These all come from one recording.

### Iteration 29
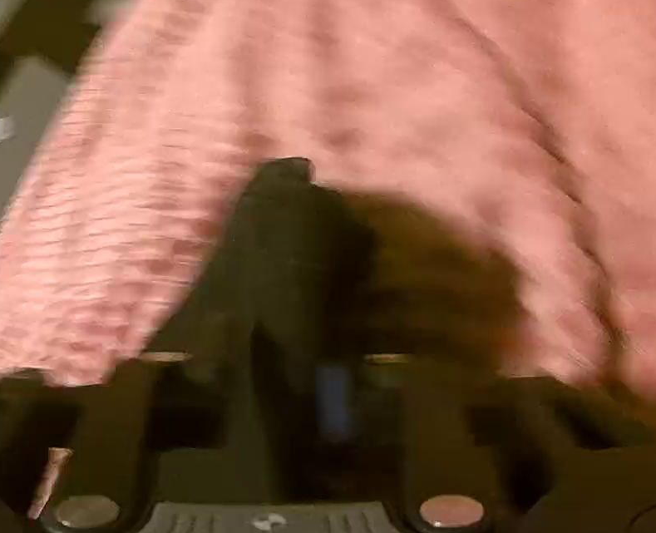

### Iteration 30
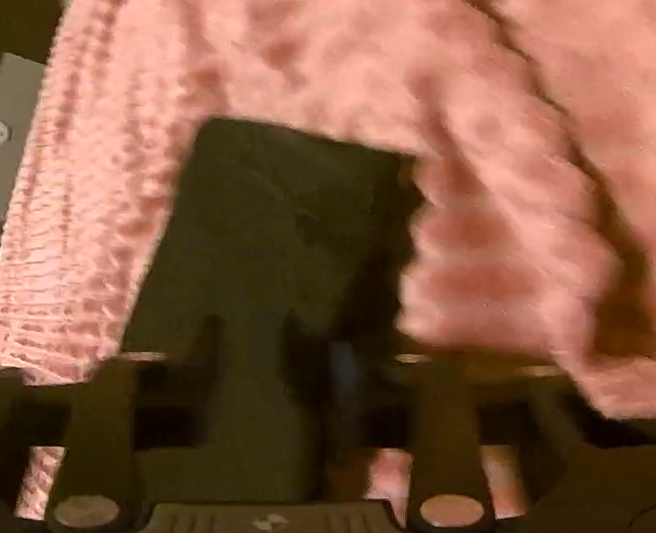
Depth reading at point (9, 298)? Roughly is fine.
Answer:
approx. 59 cm
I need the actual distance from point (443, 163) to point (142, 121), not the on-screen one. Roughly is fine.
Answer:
approx. 26 cm
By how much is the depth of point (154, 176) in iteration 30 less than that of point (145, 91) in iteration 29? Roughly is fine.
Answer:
12 cm
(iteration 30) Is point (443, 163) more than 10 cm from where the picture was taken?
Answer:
yes
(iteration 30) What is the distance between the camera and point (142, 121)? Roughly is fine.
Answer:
approx. 37 cm
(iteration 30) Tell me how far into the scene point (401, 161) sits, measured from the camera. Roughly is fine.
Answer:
approx. 17 cm
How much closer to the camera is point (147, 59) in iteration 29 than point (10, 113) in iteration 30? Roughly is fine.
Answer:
105 cm
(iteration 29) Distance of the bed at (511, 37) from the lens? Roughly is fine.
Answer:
approx. 20 cm
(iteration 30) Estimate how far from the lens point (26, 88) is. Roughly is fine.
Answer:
approx. 155 cm
